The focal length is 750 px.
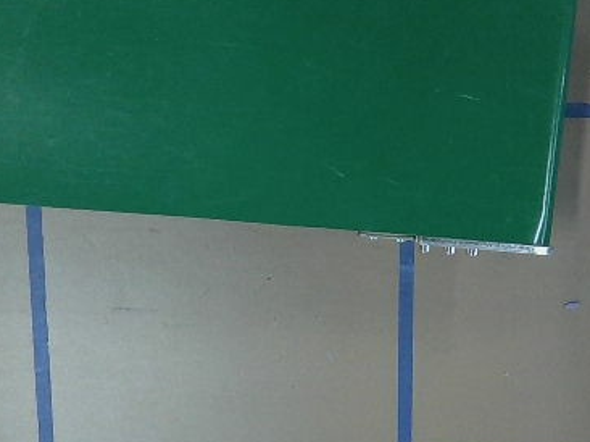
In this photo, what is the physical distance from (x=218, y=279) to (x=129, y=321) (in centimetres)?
6.6

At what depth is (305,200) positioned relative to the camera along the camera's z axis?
427mm

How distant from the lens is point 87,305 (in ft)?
1.668

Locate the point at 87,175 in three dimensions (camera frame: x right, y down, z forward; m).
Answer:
(-0.116, -0.025, 0.432)

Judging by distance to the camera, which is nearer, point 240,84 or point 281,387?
point 240,84

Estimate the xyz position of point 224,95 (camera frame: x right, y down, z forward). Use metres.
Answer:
(-0.039, -0.070, 0.427)

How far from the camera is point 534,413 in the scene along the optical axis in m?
0.502

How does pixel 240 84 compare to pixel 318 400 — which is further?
pixel 318 400

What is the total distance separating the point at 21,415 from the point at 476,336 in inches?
12.36

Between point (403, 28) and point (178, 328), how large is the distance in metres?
0.244

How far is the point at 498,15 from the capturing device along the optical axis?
41.6 centimetres

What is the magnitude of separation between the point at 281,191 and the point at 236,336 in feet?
0.419

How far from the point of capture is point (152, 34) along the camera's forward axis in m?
0.427

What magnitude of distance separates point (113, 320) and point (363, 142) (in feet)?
0.696

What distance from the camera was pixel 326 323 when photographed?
503 millimetres

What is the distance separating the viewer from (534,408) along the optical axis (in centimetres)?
50.1

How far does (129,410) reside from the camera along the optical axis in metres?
0.513

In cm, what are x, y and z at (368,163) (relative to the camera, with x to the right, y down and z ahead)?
(4.2, -3.3, 42.4)

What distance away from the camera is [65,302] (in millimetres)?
509

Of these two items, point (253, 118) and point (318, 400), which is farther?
point (318, 400)

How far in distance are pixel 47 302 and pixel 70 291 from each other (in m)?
0.017
